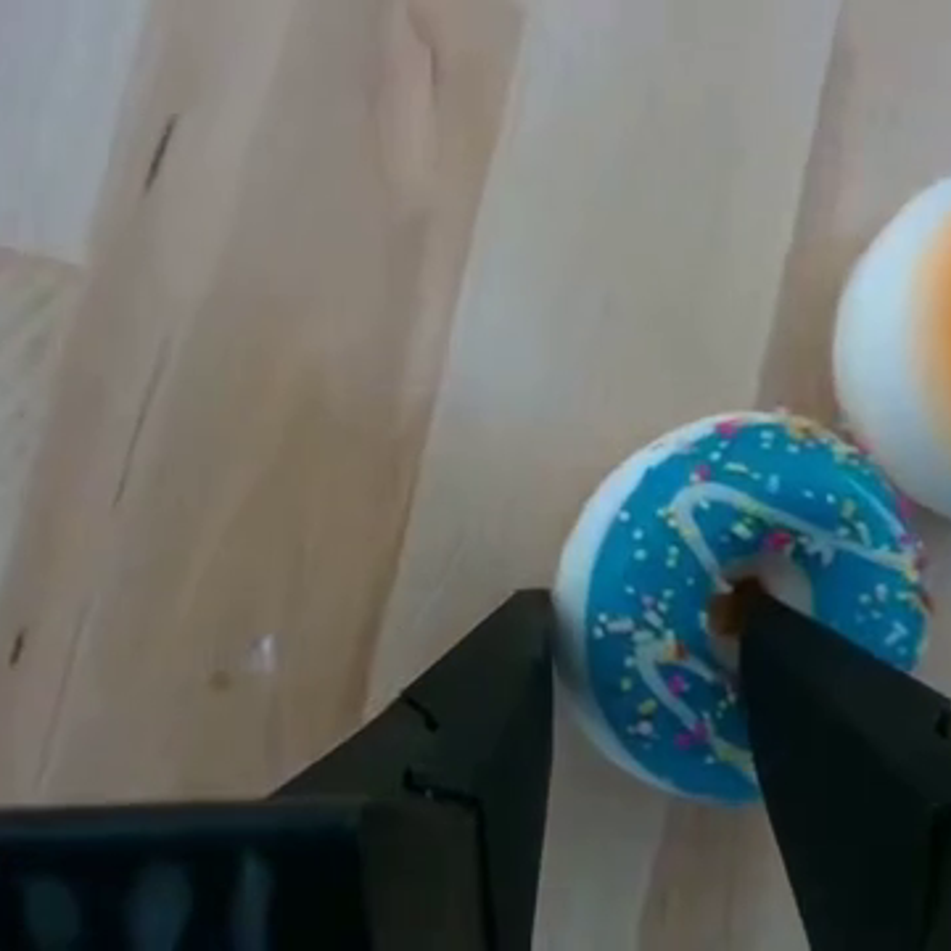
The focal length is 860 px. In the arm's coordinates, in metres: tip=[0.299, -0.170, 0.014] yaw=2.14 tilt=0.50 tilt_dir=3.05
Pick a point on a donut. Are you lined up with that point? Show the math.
Donut: pixel (746, 500)
Where the gripper would land: (659, 634)
Gap right in the image: about 0.007 m
Gap up in the image: about 0.017 m
Image right, in the arm's axes = (cos(yaw), sin(yaw)) = (cos(2.14), sin(2.14)) = (-0.539, 0.842)
Image up, in the arm's axes = (-sin(yaw), cos(yaw)) = (-0.842, -0.539)
Move = gap right * image right + gap up * image up = 0.007 * (-0.539, 0.842) + 0.017 * (-0.842, -0.539) = (-0.018, -0.003) m
Target = tip + move = (0.299, -0.170) + (-0.018, -0.003) = (0.281, -0.173) m
Distance to move = sqrt((-0.018)^2 + (-0.003)^2) = 0.018 m
Lined up (within 0.02 m)? 0.018 < 0.02, so yes
